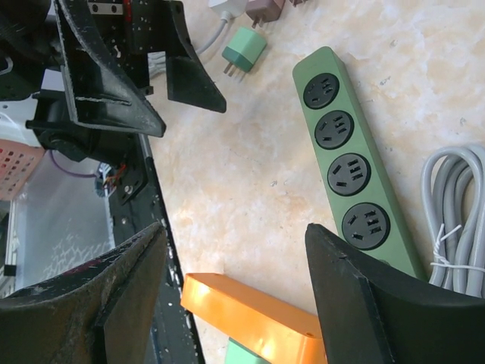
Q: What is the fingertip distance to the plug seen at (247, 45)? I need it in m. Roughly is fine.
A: Around 0.32 m.
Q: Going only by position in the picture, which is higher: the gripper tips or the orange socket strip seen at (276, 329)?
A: The gripper tips.
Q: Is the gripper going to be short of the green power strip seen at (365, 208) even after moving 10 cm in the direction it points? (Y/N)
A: N.
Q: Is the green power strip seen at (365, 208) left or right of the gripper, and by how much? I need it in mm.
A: Right by 94 mm.
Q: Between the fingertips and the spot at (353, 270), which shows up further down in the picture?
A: The spot at (353, 270).
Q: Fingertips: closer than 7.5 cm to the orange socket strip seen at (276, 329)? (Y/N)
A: N.
